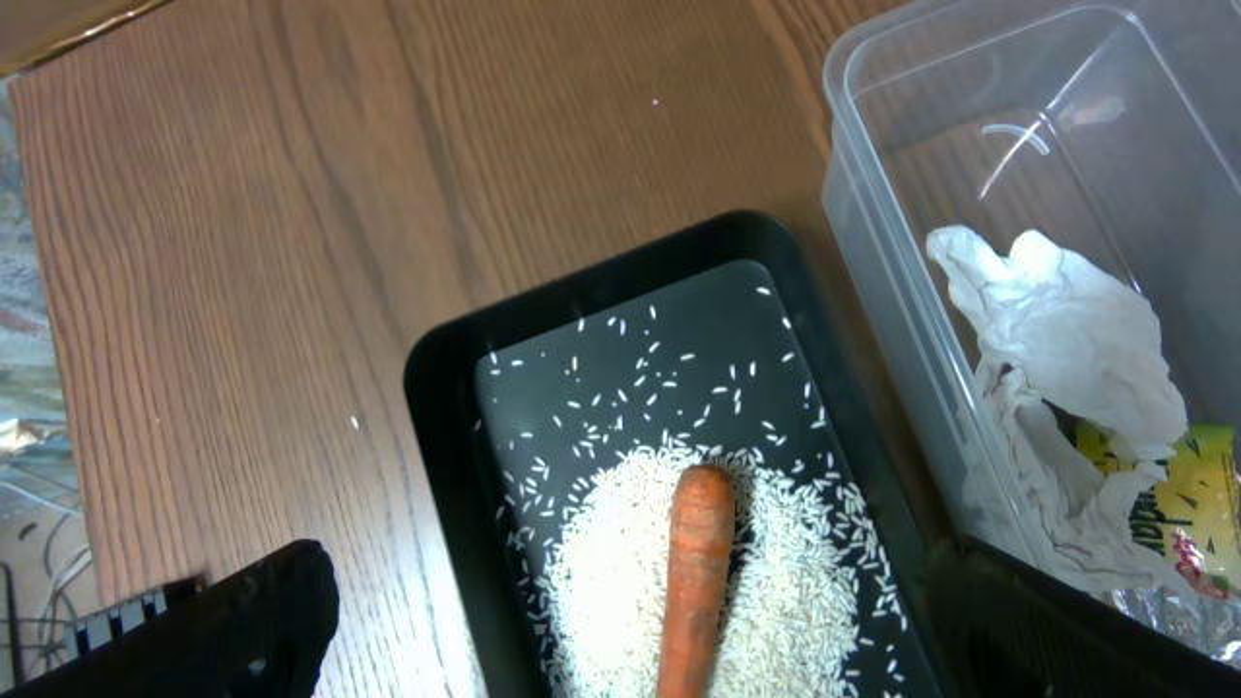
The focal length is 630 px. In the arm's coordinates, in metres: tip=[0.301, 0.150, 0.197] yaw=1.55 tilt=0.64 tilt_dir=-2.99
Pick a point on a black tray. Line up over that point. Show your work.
Black tray: pixel (437, 390)
Where the gripper would land: (675, 499)
Offset right in the picture ≈ -0.115 m
Offset up in the picture ≈ 0.049 m
Picture right, in the arm's axes = (cos(yaw), sin(yaw)) = (cos(1.55), sin(1.55)) = (0.021, 1.000)
Picture up, in the arm's axes = (-sin(yaw), cos(yaw)) = (-1.000, 0.021)
Move = offset right × picture right + offset up × picture up = -0.115 × (0.021, 1.000) + 0.049 × (-1.000, 0.021) = (-0.051, -0.114) m
Target = tip + move = (0.301, 0.150) + (-0.051, -0.114) = (0.250, 0.036) m
Distance to move = √((-0.051)² + (-0.114)²) = 0.125 m
Lined up already (within 0.02 m)? 0.125 ≥ 0.02, so no
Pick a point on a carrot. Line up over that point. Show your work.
Carrot: pixel (697, 553)
Where the gripper would land: (675, 499)
Offset right in the picture ≈ 0.008 m
Offset up in the picture ≈ -0.022 m
Picture right, in the arm's axes = (cos(yaw), sin(yaw)) = (cos(1.55), sin(1.55)) = (0.021, 1.000)
Picture up, in the arm's axes = (-sin(yaw), cos(yaw)) = (-1.000, 0.021)
Move = offset right × picture right + offset up × picture up = 0.008 × (0.021, 1.000) + (-0.022) × (-1.000, 0.021) = (0.022, 0.008) m
Target = tip + move = (0.301, 0.150) + (0.022, 0.008) = (0.323, 0.158) m
Distance to move = √(0.022² + 0.008²) = 0.023 m
Lined up already (within 0.02 m)? 0.023 ≥ 0.02, so no
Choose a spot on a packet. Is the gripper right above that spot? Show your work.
Packet: pixel (1187, 508)
Where the gripper would land: (675, 499)
Offset right in the picture ≈ 0.208 m
Offset up in the picture ≈ -0.001 m
Picture right, in the arm's axes = (cos(yaw), sin(yaw)) = (cos(1.55), sin(1.55)) = (0.021, 1.000)
Picture up, in the arm's axes = (-sin(yaw), cos(yaw)) = (-1.000, 0.021)
Move = offset right × picture right + offset up × picture up = 0.208 × (0.021, 1.000) + (-0.001) × (-1.000, 0.021) = (0.005, 0.208) m
Target = tip + move = (0.301, 0.150) + (0.005, 0.208) = (0.306, 0.358) m
Distance to move = √(0.005² + 0.208²) = 0.208 m
Lined up (within 0.02 m)? 0.208 ≥ 0.02, so no
